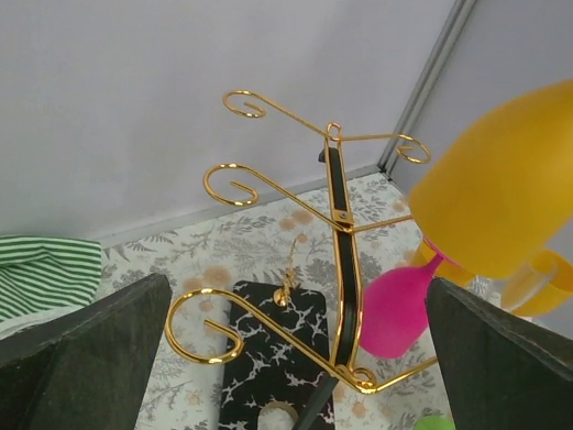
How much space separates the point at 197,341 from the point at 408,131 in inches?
25.27

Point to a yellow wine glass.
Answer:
(520, 182)

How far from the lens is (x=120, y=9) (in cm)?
46.2

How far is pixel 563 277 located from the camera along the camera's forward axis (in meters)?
0.596

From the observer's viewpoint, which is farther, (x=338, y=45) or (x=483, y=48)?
(x=483, y=48)

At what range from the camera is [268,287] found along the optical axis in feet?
2.070

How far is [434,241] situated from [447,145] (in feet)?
2.288

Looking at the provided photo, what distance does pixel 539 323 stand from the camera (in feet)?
2.570

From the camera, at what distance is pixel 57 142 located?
0.523 m

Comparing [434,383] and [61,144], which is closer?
[61,144]

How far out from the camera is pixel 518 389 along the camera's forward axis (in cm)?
8.3

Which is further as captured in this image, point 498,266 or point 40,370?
point 498,266

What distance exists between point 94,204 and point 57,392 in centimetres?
58.3

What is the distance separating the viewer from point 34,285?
558 millimetres

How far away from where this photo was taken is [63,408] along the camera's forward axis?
0.281 feet

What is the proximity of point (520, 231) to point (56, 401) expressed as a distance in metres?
0.219

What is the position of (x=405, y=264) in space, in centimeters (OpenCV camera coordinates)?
(21.5, 9.0, 76.4)

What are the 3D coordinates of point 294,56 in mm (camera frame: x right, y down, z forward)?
(12, -235, 644)
